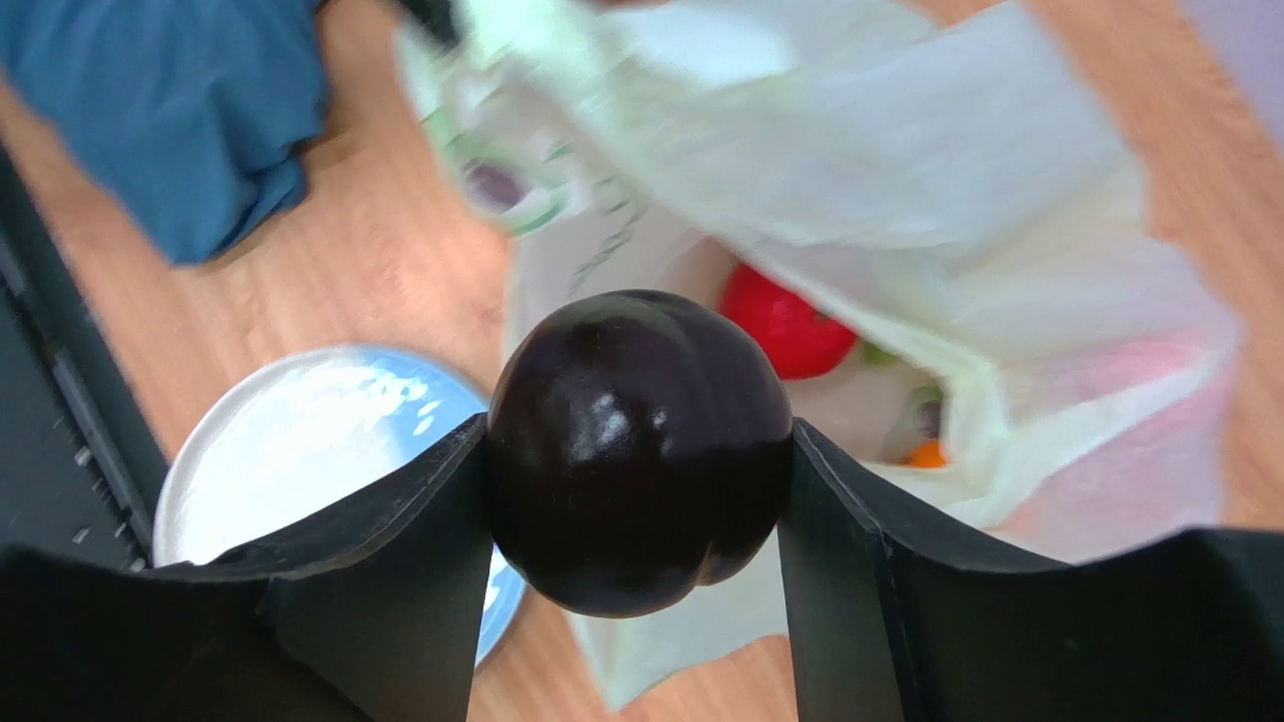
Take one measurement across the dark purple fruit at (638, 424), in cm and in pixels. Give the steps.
Real size: about 6.2 cm
Edges: (638, 290), (638, 616)
Apparent size = 616 - 290 = 326 px
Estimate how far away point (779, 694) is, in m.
0.371
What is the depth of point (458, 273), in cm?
39.2
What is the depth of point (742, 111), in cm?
19.2
